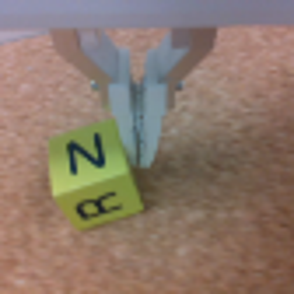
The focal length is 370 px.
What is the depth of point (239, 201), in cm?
17.9
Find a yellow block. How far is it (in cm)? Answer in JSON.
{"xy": [92, 180], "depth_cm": 15.6}
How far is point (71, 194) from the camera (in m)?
0.158
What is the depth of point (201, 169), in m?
0.194
